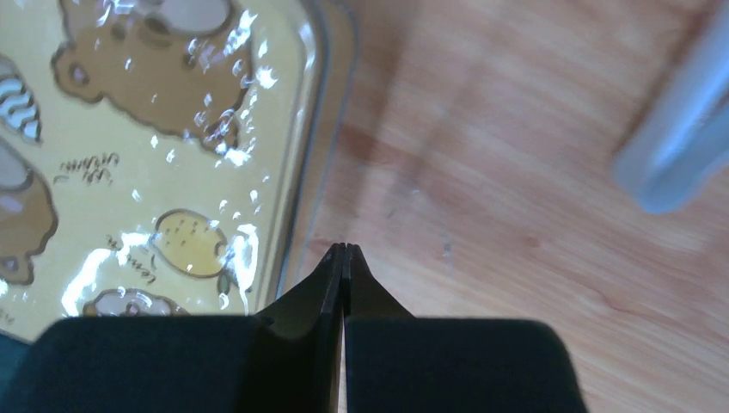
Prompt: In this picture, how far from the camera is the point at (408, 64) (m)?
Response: 0.156 meters or so.

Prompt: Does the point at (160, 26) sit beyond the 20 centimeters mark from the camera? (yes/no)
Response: No.

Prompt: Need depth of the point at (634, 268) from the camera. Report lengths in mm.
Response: The depth is 182 millimeters.

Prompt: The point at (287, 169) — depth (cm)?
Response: Close to 11.8 centimeters.

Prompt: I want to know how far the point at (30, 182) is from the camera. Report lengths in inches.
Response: Approximately 5.4 inches.

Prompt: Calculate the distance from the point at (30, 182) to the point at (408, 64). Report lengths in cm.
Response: Close to 15.4 centimeters.

